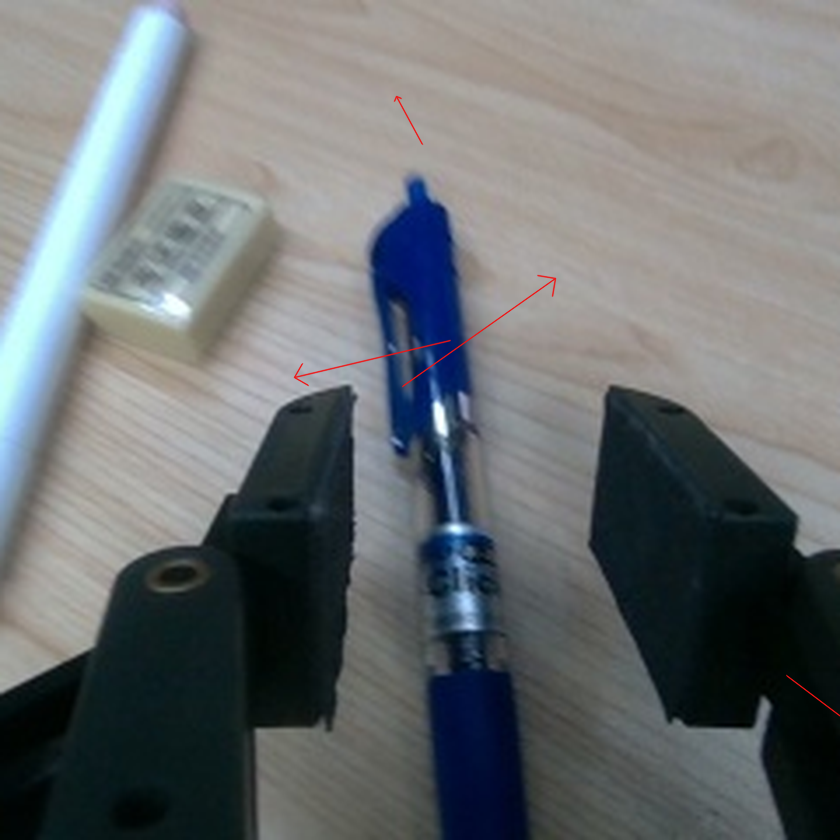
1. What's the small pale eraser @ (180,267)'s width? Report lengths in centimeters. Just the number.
2.4
